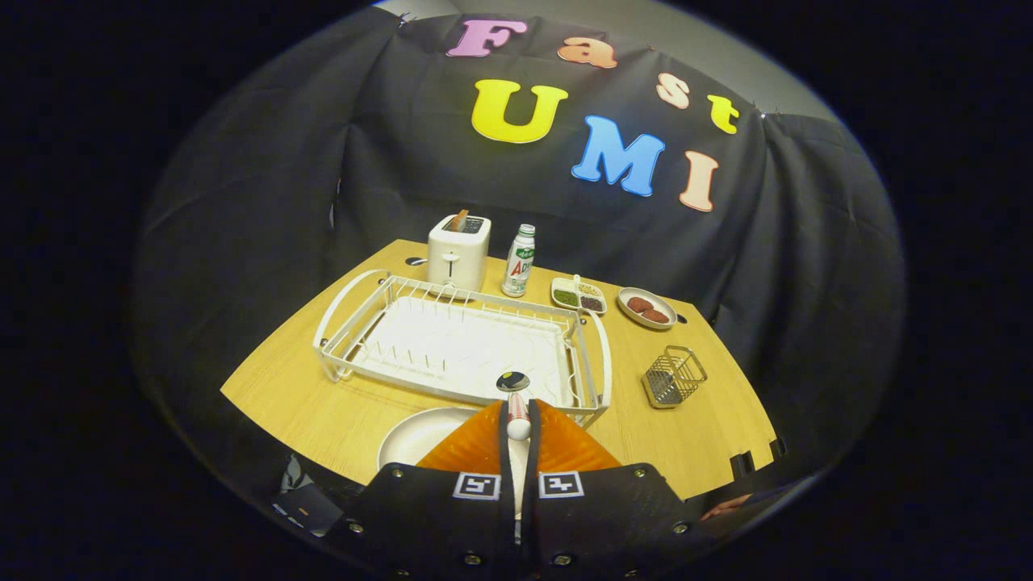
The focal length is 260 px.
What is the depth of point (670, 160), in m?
0.787
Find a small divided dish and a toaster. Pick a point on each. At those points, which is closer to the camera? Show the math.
Small divided dish: at (579, 295), depth ~ 70.3 cm
Toaster: at (458, 252), depth ~ 51.2 cm
Depths: 51.2 < 70.3
Closer to the camera: toaster
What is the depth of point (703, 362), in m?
0.532
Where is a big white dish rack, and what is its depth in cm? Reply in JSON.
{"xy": [461, 342], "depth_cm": 45.5}
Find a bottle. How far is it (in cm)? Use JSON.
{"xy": [520, 260], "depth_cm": 58.7}
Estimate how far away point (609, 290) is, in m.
0.784
